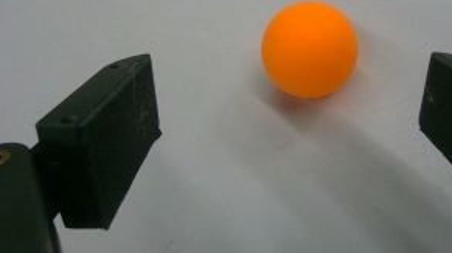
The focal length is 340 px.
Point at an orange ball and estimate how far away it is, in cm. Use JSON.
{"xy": [309, 48], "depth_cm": 12.7}
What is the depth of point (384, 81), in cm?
14.6
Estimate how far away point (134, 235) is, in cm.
13.9
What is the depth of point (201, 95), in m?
0.166
